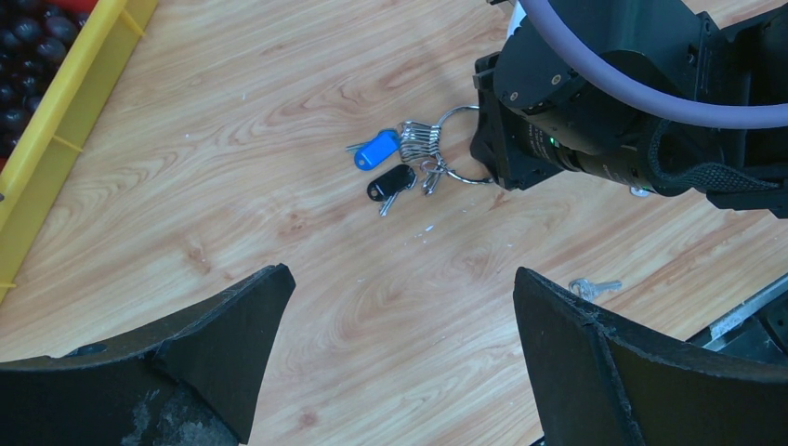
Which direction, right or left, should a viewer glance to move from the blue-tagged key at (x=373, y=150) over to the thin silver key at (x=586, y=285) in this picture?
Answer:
right
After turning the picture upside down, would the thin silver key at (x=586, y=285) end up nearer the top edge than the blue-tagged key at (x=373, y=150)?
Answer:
yes
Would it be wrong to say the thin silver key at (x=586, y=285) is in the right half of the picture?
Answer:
no
